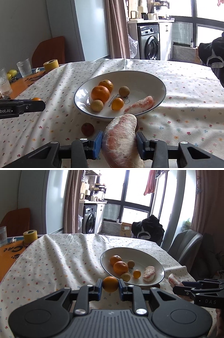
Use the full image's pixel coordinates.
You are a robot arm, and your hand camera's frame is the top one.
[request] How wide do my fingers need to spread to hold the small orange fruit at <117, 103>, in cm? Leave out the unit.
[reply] 2.5
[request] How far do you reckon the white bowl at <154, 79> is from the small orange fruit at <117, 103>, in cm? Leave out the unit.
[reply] 11.9
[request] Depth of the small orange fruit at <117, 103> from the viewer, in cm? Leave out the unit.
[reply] 28.6
